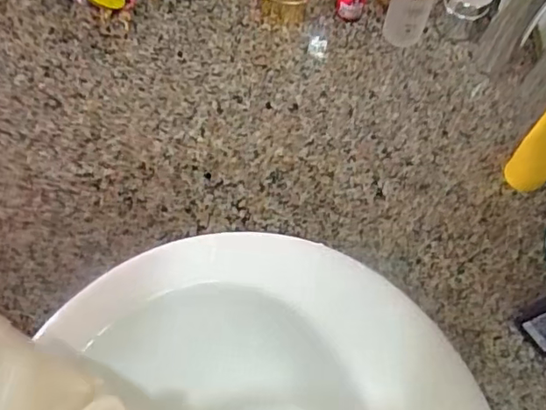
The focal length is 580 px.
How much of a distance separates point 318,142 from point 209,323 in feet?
0.693

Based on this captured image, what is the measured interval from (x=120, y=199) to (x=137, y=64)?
15.6 centimetres

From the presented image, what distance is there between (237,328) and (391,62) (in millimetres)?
330

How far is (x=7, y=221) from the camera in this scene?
543 millimetres

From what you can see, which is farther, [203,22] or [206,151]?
[203,22]

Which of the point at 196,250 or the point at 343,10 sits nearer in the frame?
the point at 196,250

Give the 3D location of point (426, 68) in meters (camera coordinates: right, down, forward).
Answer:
(0.166, -0.147, 0.630)

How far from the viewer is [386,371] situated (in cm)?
48.5

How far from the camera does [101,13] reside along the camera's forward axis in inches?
25.01

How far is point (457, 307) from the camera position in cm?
52.3

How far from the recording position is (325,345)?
50.2cm

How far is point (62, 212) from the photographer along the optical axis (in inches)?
21.56

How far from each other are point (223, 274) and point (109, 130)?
0.639 ft

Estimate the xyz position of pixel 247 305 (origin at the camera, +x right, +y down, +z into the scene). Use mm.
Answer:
(-23, 90, 511)

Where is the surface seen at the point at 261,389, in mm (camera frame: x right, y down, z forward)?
(-12, 185, 569)

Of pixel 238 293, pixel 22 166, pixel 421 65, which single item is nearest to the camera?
pixel 238 293

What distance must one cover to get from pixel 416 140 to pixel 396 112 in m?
0.039

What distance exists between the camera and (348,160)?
0.580m

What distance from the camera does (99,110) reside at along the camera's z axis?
59.3cm

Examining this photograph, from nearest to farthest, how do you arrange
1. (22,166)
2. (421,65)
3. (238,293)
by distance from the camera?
(238,293) → (22,166) → (421,65)

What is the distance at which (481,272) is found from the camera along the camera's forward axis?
53.6 centimetres

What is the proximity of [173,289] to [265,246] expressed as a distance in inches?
3.66

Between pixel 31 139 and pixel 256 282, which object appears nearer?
pixel 256 282
